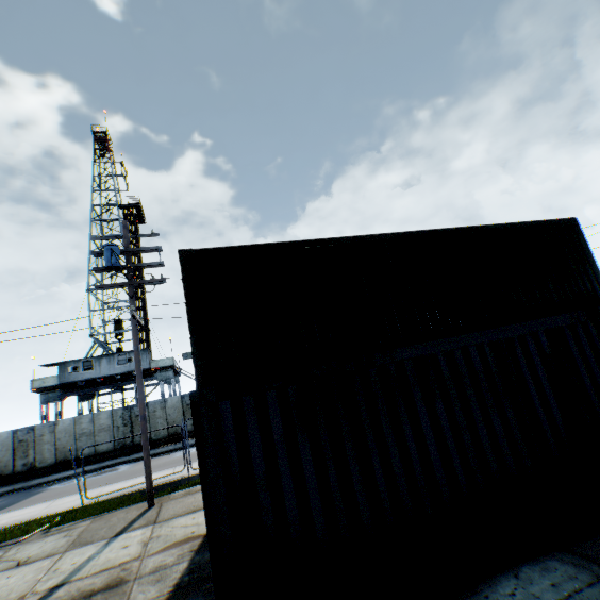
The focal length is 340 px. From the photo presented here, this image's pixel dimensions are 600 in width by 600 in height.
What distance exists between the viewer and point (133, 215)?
1515 inches

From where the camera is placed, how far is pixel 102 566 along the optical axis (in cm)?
719

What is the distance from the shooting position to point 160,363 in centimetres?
3167

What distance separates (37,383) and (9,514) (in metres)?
16.8

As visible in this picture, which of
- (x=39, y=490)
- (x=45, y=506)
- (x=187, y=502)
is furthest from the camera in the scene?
(x=39, y=490)

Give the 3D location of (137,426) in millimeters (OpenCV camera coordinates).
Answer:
(-12115, 9370, 25697)

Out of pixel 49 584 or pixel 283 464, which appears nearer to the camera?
pixel 283 464

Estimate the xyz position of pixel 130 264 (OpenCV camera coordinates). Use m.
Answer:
(-6.20, -1.34, 12.40)

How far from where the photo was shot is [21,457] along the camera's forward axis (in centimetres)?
2335

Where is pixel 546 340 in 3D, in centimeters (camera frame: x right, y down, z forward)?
(420, 68, 584)

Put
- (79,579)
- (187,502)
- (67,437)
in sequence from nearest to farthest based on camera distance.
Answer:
(79,579)
(187,502)
(67,437)

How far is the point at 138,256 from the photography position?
37.5 m

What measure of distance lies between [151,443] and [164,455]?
161 inches

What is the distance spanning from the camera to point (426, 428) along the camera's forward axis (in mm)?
4827

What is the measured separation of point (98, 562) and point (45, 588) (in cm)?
94

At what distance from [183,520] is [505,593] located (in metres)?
7.53

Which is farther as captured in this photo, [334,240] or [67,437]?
[67,437]

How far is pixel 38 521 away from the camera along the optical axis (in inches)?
455

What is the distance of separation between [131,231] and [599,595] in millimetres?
42182

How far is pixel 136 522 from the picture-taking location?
31.2 ft

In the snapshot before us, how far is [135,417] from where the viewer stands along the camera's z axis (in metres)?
25.8

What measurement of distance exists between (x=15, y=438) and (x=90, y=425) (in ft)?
15.1
